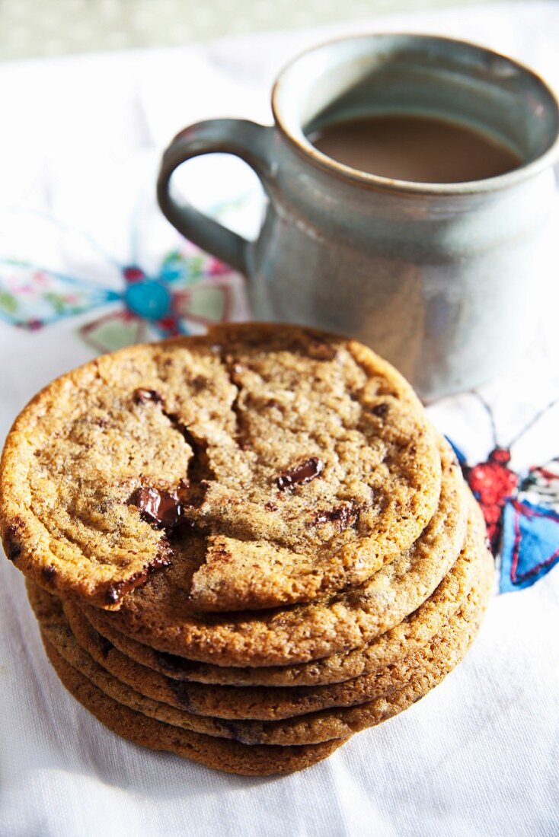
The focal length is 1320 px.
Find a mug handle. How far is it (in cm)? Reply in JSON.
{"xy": [213, 142], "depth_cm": 39.9}
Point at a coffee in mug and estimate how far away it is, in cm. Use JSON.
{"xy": [416, 148], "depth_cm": 41.3}
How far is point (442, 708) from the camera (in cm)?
34.8
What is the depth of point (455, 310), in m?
0.392
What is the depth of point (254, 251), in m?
0.430
